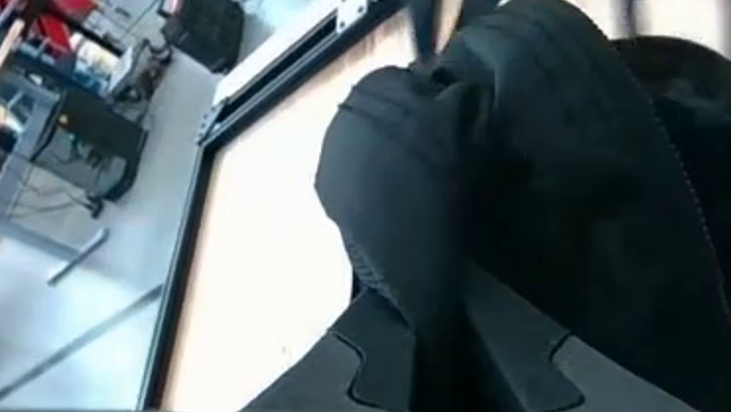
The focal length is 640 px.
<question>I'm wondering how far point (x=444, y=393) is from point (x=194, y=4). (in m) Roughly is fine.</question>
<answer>They're about 3.91 meters apart.</answer>
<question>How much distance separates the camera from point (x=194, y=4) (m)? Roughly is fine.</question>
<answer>Depth: 3.67 meters.</answer>
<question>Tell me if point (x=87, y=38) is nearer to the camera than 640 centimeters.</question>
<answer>yes</answer>
